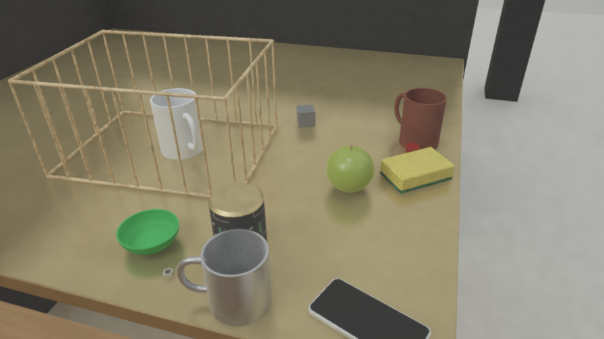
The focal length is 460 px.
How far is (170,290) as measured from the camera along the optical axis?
0.617 m

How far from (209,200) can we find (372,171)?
0.293 metres

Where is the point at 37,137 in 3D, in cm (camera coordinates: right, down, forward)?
(-56.4, -6.8, 97.1)

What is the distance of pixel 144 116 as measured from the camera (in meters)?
0.717

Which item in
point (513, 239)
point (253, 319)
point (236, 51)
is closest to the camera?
point (253, 319)

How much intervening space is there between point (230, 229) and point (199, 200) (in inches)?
8.26

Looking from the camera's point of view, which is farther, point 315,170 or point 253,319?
point 315,170

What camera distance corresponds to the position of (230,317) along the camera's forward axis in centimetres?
55.9

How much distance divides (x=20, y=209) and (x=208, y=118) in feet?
1.337

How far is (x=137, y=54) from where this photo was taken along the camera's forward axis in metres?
1.390

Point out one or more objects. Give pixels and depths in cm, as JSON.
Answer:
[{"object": "mug", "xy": [420, 117], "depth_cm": 85.9}, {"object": "bowl", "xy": [147, 231], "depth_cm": 71.0}, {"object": "phone", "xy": [363, 315], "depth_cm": 56.8}]

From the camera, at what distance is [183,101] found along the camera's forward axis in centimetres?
90.9

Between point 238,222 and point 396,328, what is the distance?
9.20 inches

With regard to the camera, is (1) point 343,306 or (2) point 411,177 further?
(2) point 411,177

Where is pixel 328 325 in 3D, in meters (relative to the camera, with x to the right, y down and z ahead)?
(0.033, 0.193, 0.563)

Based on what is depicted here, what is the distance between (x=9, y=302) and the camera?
4.512 ft

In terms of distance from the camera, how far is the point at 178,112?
838 millimetres

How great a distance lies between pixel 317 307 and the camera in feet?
1.902
